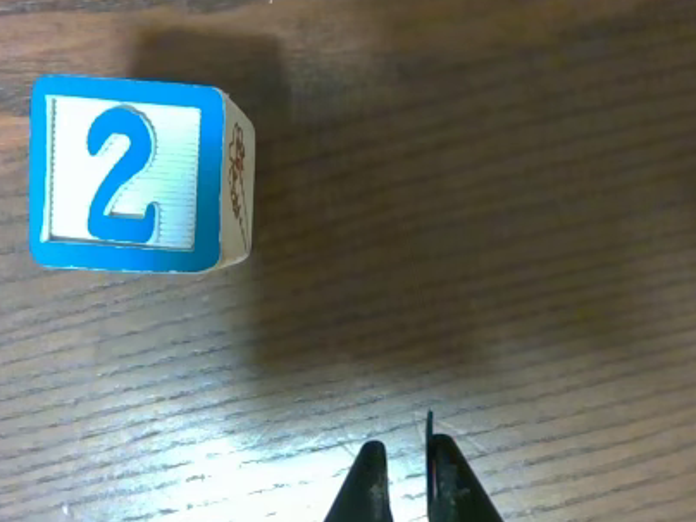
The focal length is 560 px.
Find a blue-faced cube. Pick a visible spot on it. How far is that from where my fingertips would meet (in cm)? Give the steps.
Where the fingertips would meet: at (395, 490), depth ≈ 9.5 cm
Blue-faced cube: at (143, 143), depth ≈ 8.7 cm
Forward = object depth - fingertip depth = 8.7 - 9.5 = -0.8 cm
Right of the fingertips ≈ -3.9 cm
Down from the fingertips ≈ -5.7 cm
Distance = √(forward² + right² + down²) = √((-0.8)² + (-3.9)² + (-5.7)²) = 7.0 cm
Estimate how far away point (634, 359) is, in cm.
12.9
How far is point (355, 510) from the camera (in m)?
0.07
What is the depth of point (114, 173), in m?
0.09
